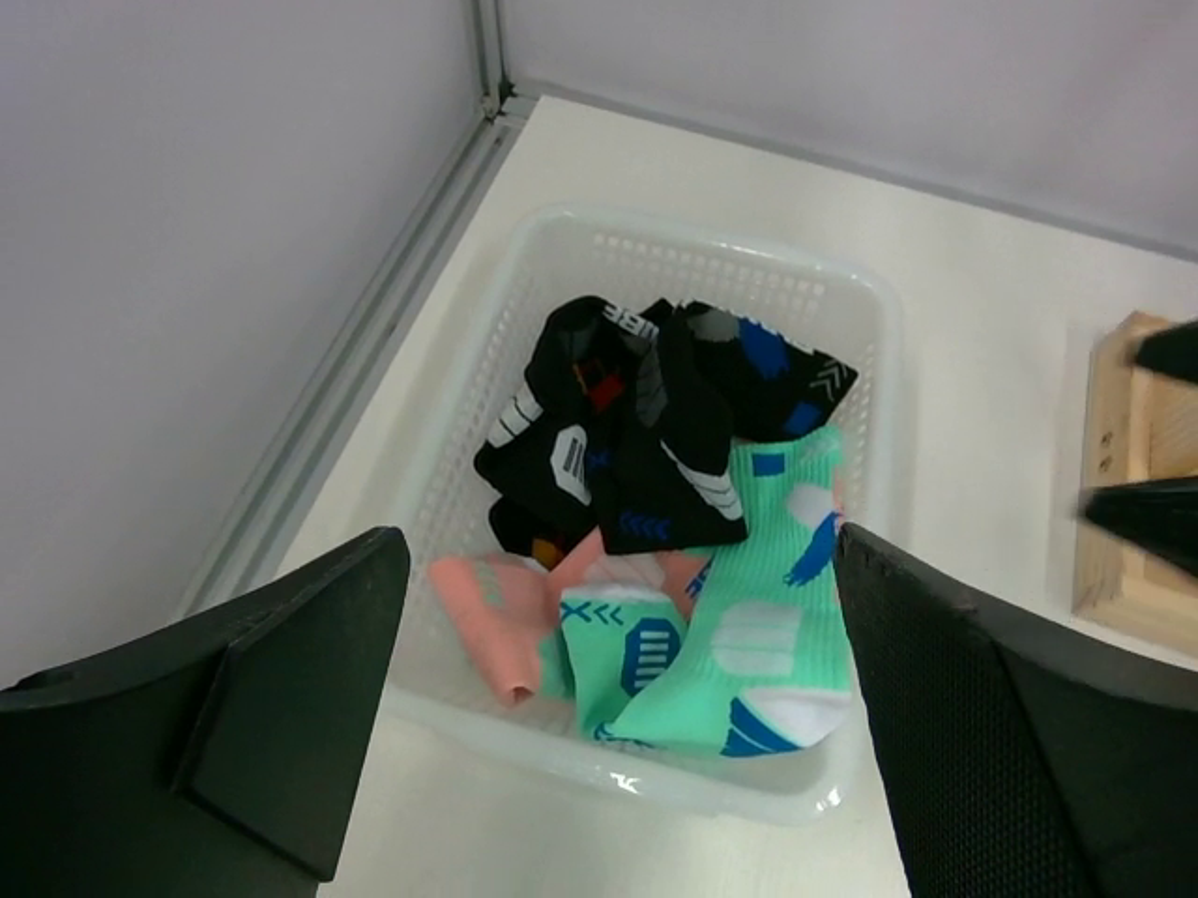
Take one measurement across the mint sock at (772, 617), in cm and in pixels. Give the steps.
Real size ≈ 17.0 cm
Endpoints: (710, 754), (834, 483)
Size in the image = √((834 − 710)² + (754 − 483)²) = 298 px
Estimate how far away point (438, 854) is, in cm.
41.5
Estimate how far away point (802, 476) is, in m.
0.46
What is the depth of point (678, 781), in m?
0.34
